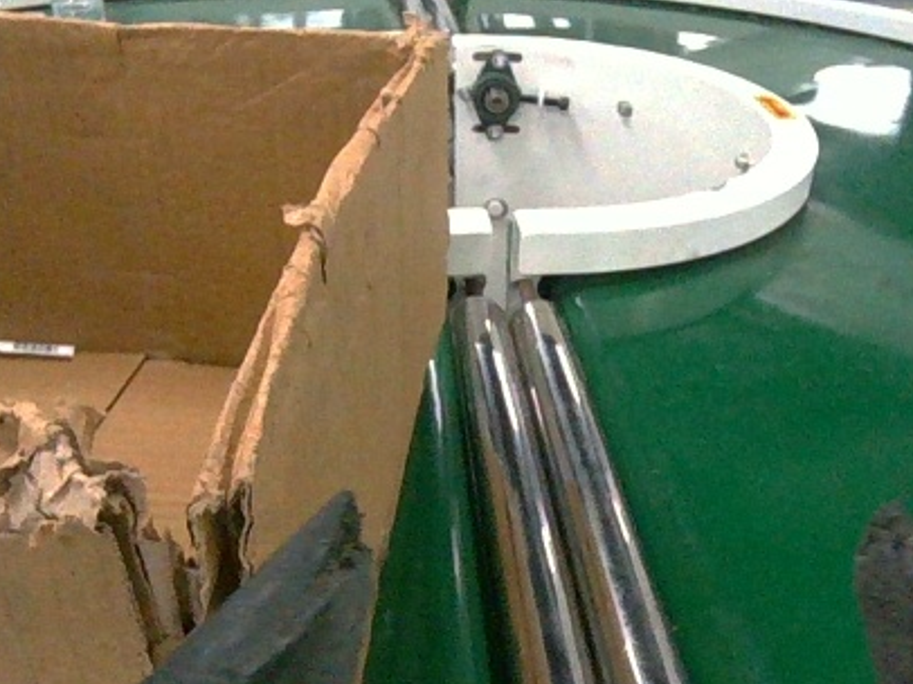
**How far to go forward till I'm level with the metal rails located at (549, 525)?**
I'd say 24 cm.

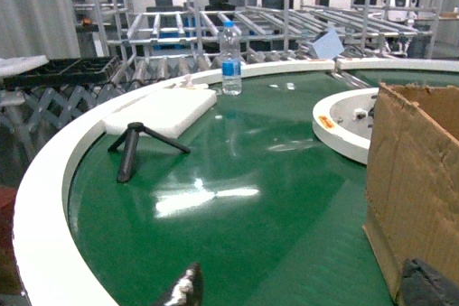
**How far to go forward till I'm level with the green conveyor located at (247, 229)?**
I'd say 34 cm.

